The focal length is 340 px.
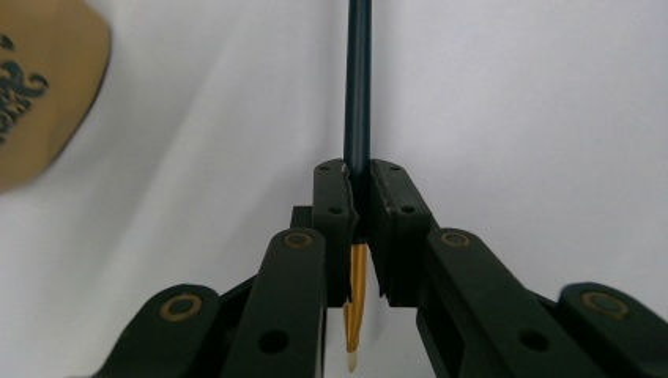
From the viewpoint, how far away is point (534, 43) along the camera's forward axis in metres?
0.118

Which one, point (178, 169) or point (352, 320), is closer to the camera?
point (352, 320)

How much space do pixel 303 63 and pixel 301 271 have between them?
0.269 feet

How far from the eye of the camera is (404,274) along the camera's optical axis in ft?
0.264

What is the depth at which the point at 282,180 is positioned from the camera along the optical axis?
0.124m

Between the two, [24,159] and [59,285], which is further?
[59,285]

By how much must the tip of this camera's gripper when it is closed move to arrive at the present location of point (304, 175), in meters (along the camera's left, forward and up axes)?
(0.020, 0.013, 0.007)

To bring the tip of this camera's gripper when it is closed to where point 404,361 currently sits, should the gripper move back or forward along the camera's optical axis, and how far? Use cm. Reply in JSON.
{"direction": "forward", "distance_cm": 2.0}

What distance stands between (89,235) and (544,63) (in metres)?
0.177

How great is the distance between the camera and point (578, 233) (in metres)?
0.125

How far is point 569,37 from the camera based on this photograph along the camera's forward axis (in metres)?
0.117

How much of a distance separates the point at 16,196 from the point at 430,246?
149 mm

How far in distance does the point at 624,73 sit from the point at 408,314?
0.377 feet

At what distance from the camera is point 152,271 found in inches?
5.08

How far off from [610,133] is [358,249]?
0.334 feet

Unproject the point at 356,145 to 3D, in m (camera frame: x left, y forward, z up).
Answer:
(-0.006, 0.095, 0.012)

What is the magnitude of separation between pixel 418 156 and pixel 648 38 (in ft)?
0.288

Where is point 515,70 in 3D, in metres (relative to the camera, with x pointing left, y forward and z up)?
(-0.064, 0.119, 0.042)

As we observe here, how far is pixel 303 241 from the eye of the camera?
7.4cm

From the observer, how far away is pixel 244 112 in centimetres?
12.2

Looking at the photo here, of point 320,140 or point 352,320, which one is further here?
point 320,140

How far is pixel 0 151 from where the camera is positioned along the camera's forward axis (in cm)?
9.9

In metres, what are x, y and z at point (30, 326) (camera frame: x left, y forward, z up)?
(0.118, 0.132, -0.054)

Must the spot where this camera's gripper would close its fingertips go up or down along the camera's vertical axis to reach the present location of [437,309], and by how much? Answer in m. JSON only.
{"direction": "down", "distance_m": 0.023}

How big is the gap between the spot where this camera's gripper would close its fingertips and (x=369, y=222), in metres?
0.018
